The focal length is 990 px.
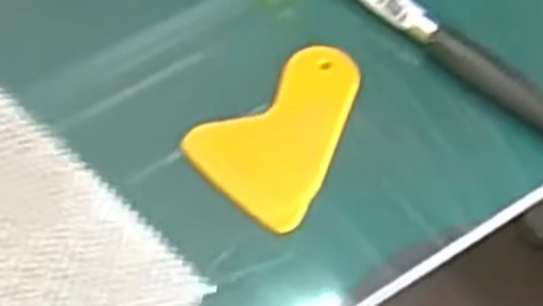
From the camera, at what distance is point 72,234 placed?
1.549ft

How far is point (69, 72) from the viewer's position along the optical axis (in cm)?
103.8

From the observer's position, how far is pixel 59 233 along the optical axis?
0.47m

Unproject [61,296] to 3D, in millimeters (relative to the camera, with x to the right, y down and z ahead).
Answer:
(-97, 66, 459)

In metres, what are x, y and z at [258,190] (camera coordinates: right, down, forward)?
(-0.006, 0.018, 0.485)

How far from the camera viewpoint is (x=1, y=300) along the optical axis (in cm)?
45.5

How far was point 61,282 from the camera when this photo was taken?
462 mm

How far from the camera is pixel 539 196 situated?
1.687 ft

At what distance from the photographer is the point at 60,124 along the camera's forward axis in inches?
41.82

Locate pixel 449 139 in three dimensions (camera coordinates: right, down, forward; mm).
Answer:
(153, -12, 851)

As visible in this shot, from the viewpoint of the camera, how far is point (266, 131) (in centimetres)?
50.3

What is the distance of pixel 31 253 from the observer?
1.531ft
